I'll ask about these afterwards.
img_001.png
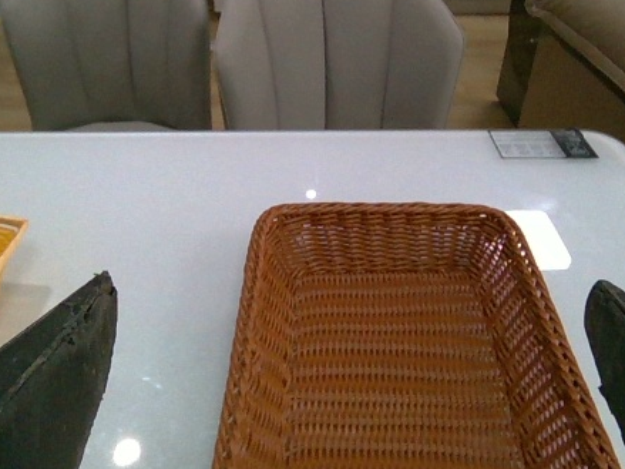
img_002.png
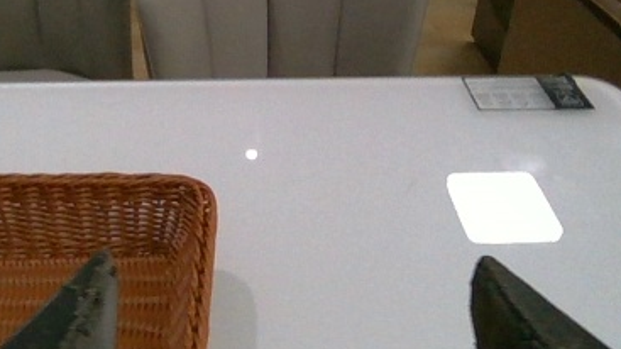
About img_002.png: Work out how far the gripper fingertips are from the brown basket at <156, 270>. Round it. About 17 inches.
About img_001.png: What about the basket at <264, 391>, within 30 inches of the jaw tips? Yes.
